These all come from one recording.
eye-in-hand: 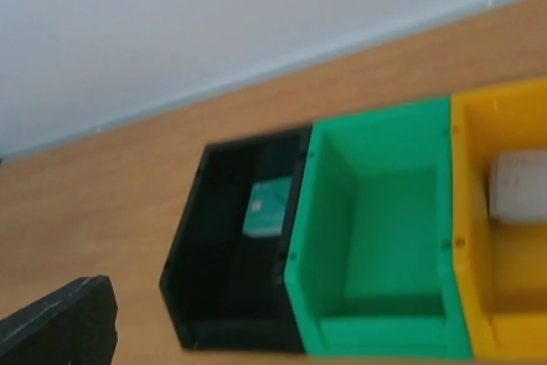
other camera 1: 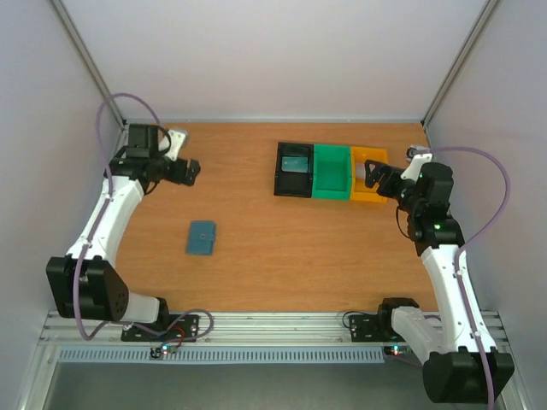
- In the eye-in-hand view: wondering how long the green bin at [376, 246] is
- About 184 millimeters.
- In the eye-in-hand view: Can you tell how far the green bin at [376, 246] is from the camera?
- About 413 millimeters.
